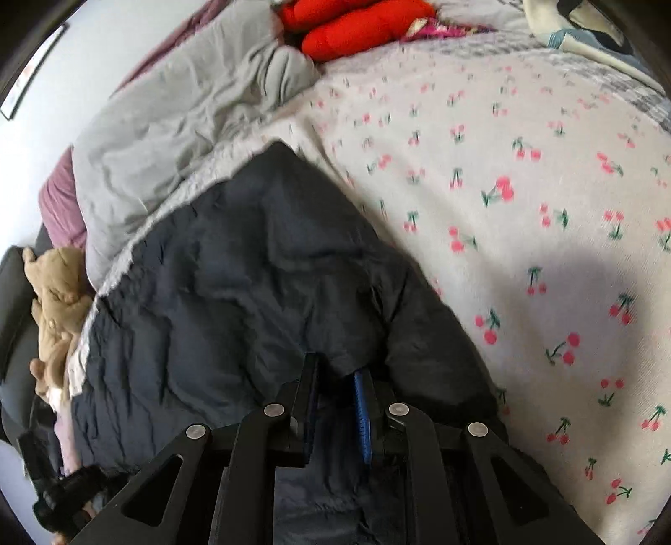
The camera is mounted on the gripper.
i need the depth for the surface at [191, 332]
Approx. 166 millimetres
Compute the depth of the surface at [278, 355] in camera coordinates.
Approx. 131 millimetres
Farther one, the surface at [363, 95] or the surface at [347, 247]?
The surface at [363, 95]
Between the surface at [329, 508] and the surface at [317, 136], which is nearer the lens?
The surface at [329, 508]
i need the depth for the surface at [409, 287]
Approx. 121 millimetres
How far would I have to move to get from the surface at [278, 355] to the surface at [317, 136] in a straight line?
Approx. 219 millimetres
